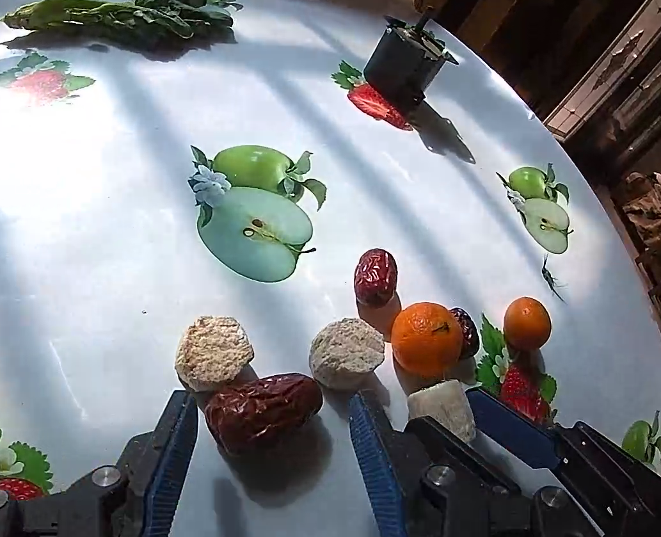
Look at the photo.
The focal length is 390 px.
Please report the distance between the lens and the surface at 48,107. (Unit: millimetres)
Roughly 177mm from the viewpoint.

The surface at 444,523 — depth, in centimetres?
6.2cm from the camera.

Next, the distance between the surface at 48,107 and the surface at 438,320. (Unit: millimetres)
Approximately 246mm.

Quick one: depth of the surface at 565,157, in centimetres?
That's 33.7cm.

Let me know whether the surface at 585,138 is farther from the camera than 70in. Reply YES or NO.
YES

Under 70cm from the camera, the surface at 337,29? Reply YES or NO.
YES

